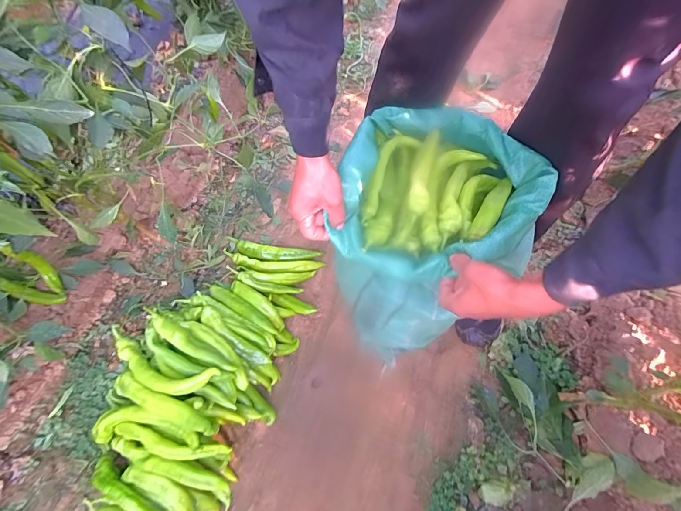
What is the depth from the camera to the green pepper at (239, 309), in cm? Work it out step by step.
Edge pixels: (210, 286), (278, 331)
Real size across the view ≈ 19.3 cm
Size in pixels = sqrt((278 - 210)^2 + (331 - 286)^2) = 82 px
Focal length ≈ 340 px
Distance from the camera = focal length * real size / size in pixels = 340 * 19.3 / 82 = 80.0 cm
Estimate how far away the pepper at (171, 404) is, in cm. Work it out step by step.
Edge pixels: (117, 381), (214, 433)
Real size across the view ≈ 20.1 cm
Size in pixels = sqrt((214 - 117)^2 + (433 - 381)^2) = 110 px
Distance from the camera = focal length * real size / size in pixels = 340 * 20.1 / 110 = 62.1 cm
